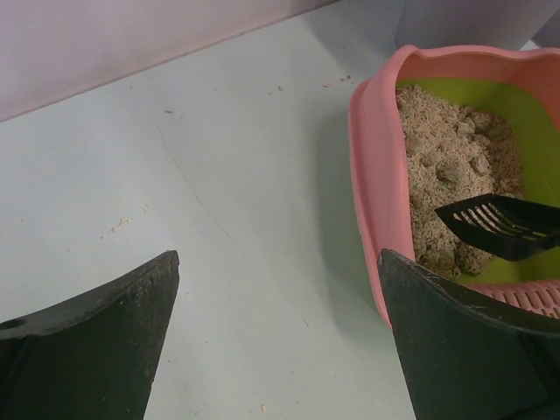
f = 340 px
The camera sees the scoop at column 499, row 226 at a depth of 36.7 cm.
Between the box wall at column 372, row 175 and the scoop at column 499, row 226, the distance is 14.7 cm.
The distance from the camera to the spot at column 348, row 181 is 48.6 cm.
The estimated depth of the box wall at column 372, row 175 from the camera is 37.7 cm.
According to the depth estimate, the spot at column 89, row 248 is 43.1 cm from the camera.
